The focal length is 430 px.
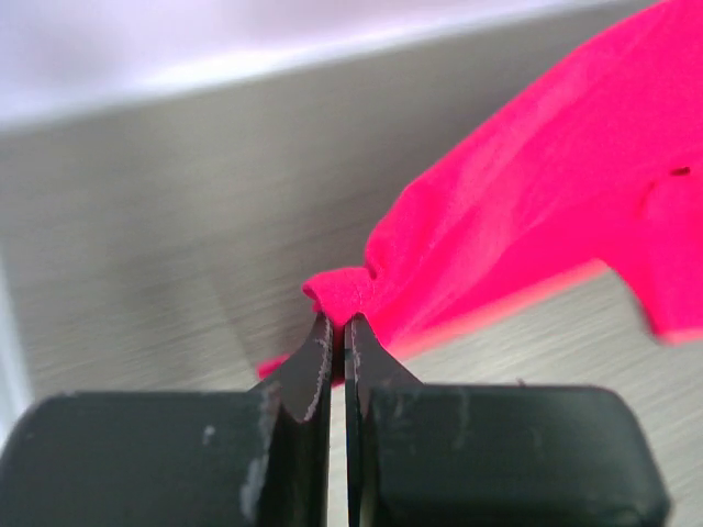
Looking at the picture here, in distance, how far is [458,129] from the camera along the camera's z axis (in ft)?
1.641

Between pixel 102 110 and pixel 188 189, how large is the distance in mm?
124

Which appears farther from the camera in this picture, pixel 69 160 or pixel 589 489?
pixel 69 160

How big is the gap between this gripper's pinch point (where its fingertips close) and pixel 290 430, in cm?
10.6

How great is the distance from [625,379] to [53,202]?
632 mm

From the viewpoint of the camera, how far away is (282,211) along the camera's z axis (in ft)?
1.488

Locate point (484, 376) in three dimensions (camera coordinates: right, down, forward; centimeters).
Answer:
(14.0, 11.6, 45.4)

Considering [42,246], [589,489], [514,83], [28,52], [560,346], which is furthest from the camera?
[514,83]

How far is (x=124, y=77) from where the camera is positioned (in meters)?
0.425

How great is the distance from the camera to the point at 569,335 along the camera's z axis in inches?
18.72

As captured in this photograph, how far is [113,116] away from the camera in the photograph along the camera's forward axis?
0.446 metres

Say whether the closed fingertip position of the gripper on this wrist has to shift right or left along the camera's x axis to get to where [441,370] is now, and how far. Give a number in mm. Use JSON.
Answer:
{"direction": "right", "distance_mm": 95}

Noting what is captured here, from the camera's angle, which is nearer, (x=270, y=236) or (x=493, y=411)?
(x=493, y=411)

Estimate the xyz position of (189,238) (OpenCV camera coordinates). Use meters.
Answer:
(-0.165, -0.027, 0.435)

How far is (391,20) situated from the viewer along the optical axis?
0.467 m

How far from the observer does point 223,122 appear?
1.512 ft

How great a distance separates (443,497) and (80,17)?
0.445 metres

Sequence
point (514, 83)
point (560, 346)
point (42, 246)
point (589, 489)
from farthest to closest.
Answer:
point (514, 83) → point (560, 346) → point (42, 246) → point (589, 489)

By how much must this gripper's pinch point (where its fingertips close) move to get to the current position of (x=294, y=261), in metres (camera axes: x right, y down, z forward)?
(-0.056, -0.022, 0.297)

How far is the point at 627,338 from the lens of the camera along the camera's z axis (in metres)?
0.485

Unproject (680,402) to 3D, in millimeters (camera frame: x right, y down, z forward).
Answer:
(370, 154, 481)

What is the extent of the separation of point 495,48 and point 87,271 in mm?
525

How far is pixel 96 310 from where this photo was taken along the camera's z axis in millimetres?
410

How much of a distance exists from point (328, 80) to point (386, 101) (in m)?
0.069

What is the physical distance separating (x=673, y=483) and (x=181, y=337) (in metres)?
0.543

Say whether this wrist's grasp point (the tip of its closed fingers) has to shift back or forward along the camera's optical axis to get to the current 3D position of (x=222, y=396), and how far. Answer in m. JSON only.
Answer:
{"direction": "back", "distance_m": 0.116}

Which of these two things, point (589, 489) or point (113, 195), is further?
point (113, 195)
